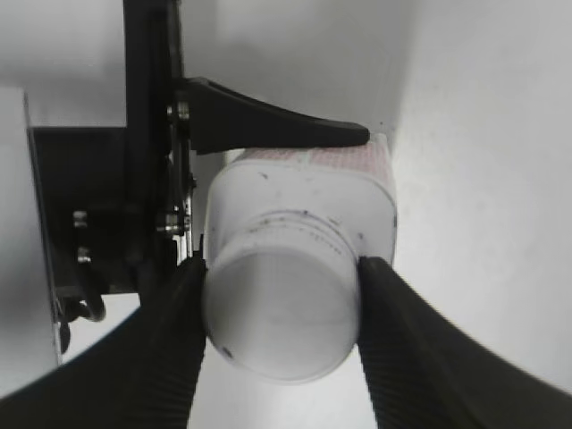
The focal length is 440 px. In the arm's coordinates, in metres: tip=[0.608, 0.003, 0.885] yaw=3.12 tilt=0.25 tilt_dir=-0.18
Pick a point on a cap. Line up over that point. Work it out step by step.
Cap: at (281, 313)
Spot straight below the gripper: (283, 290)
Offset right in the image ≈ 0.004 m
Offset up in the image ≈ 0.007 m, after correcting for the viewing angle (in raw pixels, the point is below the landing spot)
Image right, in the arm's axes = (cos(yaw), sin(yaw)) = (cos(3.12), sin(3.12)) = (-1.000, 0.022)
Image up, in the arm's axes = (-sin(yaw), cos(yaw)) = (-0.022, -1.000)
Move = offset right · image right + offset up · image up = 0.004 · (-1.000, 0.022) + 0.007 · (-0.022, -1.000) = (-0.004, -0.007) m
Goal = tip + move = (0.608, 0.003) + (-0.004, -0.007) = (0.604, -0.004) m
Distance to move = √((-0.004)² + (-0.007)²) = 0.008 m
Lined up to begin with (within 0.02 m)? 0.008 < 0.02, so yes
